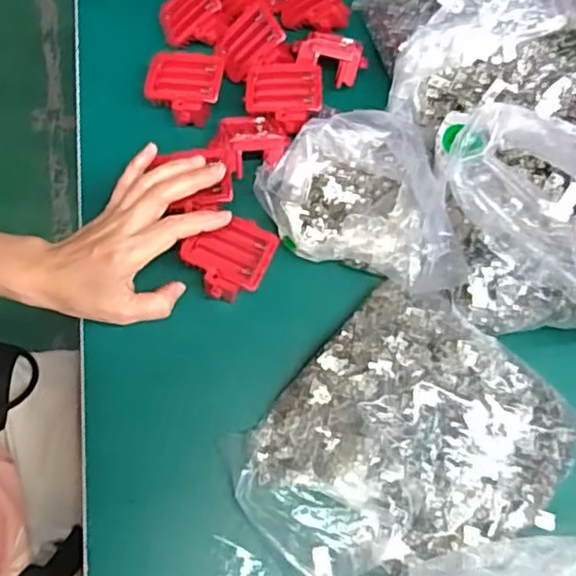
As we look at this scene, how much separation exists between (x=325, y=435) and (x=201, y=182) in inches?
7.85

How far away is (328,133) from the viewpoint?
52.7 cm

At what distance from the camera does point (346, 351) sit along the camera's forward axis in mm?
482

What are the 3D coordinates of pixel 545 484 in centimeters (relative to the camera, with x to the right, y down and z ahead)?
(16.7, 12.5, 46.9)

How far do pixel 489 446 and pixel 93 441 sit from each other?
0.913 feet

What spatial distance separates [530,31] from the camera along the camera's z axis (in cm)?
55.6

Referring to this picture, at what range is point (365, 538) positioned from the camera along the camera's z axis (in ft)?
1.554

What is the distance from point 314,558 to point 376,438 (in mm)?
90

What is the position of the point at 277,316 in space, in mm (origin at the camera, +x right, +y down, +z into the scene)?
(-12, 19, 519)

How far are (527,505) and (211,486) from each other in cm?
21.1

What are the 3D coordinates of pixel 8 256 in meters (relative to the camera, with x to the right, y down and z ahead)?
(-0.210, -0.025, 0.457)

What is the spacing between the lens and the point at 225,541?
1.533 feet

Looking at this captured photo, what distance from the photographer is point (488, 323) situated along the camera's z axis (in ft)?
1.664

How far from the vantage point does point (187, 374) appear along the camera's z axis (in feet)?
1.643

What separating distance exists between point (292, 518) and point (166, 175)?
25.5 cm

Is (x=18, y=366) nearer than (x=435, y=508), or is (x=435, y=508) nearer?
(x=435, y=508)

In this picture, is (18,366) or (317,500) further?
(18,366)

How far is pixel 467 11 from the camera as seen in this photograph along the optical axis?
550 millimetres

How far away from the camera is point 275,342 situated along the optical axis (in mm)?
516

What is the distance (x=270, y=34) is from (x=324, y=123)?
10.3cm
